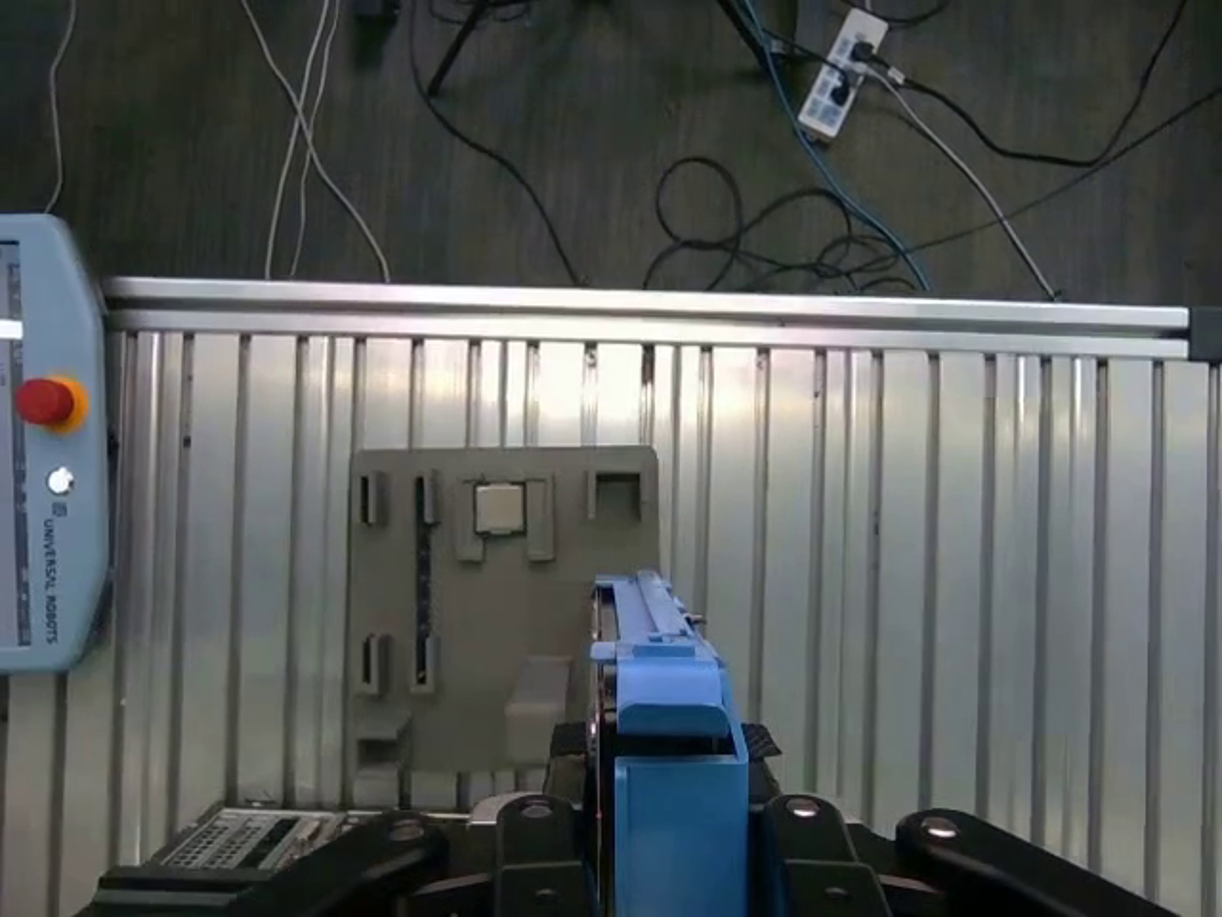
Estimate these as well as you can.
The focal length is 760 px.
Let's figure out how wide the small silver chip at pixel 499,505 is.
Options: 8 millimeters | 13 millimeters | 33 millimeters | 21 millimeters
33 millimeters

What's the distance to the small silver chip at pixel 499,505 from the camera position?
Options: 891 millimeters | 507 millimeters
507 millimeters

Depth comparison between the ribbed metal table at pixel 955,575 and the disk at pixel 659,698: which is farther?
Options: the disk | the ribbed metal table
the ribbed metal table

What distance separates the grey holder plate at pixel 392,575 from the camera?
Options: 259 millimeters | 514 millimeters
514 millimeters

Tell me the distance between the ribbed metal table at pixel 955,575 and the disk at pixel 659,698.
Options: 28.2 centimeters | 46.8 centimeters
46.8 centimeters

